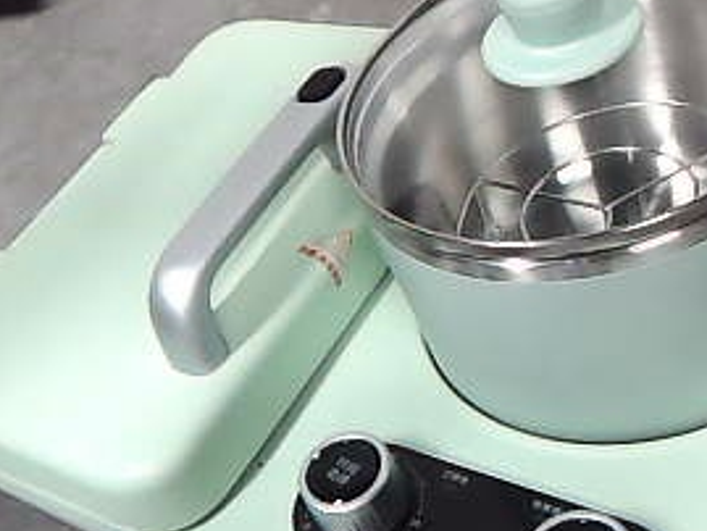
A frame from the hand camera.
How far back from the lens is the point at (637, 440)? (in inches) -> 15.1 in
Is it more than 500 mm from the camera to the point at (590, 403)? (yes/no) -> no
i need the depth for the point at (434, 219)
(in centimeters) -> 39.9 cm
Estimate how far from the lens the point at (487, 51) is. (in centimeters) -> 37.1 cm
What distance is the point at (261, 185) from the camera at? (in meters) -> 0.432 m
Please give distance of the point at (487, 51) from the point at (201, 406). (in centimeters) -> 15.7 cm
